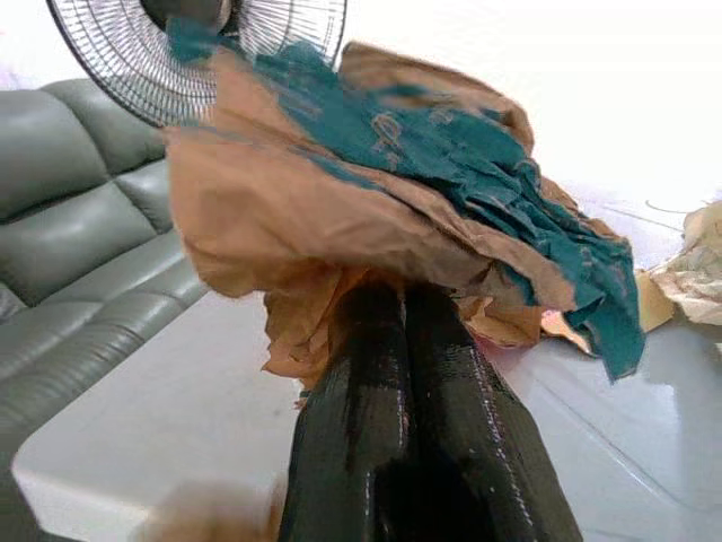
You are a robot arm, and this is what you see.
> Okay, how far behind pixel (x=417, y=189) does pixel (x=134, y=516) sit (centimetres)?
10.3
> Which object, pixel (x=539, y=208) or pixel (x=590, y=448), has more distance to the camera?
pixel (x=590, y=448)
> So how far away from us is the crumpled brown-and-teal paper located at (x=428, y=182) in this picture (centimetres)?
8.7
> Pixel (x=257, y=260) or pixel (x=610, y=269): which one is nearer the camera?
pixel (x=257, y=260)
> i need the depth for pixel (x=388, y=142)
[centimetres]
8.9
> Between pixel (x=539, y=208) and the crumpled brown-and-teal paper located at (x=428, y=182), what's the distance (centimetres)?
3.0
